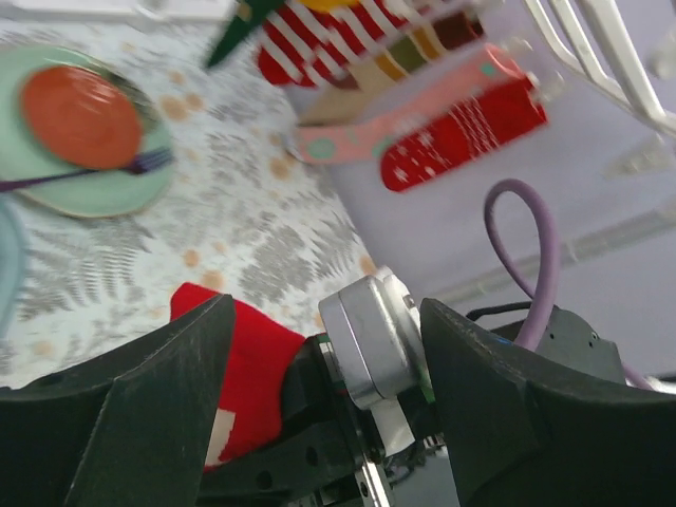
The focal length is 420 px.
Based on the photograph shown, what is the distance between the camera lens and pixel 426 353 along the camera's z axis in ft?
0.465

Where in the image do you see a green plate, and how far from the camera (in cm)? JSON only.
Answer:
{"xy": [116, 190], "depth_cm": 45.0}

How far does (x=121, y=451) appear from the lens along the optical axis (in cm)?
7.2

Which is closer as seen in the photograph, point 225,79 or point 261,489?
point 261,489

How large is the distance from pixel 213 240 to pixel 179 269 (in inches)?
2.64

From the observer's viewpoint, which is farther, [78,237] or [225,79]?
[225,79]

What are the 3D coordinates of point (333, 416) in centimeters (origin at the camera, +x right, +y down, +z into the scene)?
(0.2, 6.9, 18.0)

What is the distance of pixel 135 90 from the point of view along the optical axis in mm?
496

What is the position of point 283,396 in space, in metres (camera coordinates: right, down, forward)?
(-0.021, 0.063, 0.187)

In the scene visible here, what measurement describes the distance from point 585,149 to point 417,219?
27.6 cm

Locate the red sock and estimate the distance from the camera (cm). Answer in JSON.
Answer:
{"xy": [248, 359], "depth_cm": 18.9}

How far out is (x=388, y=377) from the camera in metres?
0.138

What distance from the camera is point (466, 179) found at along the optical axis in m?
0.671

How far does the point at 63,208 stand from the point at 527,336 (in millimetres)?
417

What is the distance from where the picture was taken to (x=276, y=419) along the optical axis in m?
0.186

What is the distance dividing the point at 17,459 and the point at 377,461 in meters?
0.150

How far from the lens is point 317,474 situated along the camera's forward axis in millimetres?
170

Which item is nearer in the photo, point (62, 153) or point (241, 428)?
point (241, 428)

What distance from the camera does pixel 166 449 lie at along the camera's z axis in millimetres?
92

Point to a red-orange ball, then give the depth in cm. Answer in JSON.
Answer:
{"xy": [79, 114], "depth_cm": 43.7}
